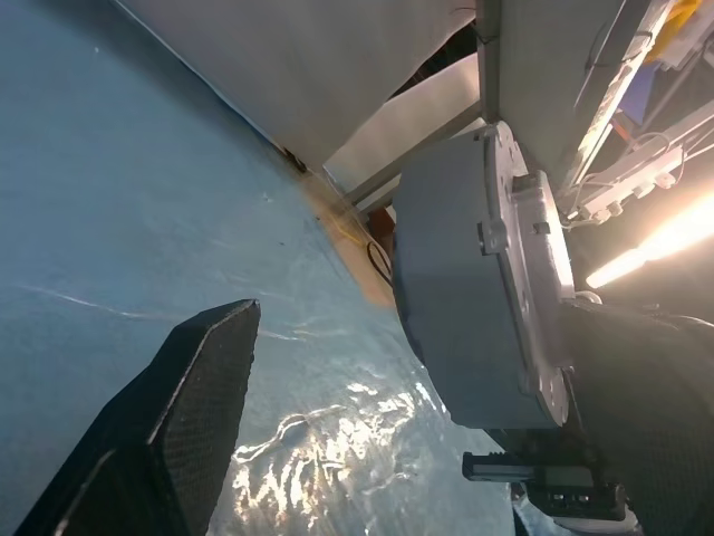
Input: Estimate depth: point <214, 390>. [inches] A rough figure will do.
Output: 3
Input: From where this photo was taken, how far away is point <279, 500>, in inches? A rough figure will do.
Output: 8
Input: Please verify whether the lens is less than 60 inches from point <491, 31>.
Output: Yes.
Input: Depth estimate for point <268, 472>, please. [inches] A rough figure will do.
Output: 8
Input: Tell me how far it is between point <407, 482> and point <241, 312>. [inches] A rough figure will do.
Output: 12
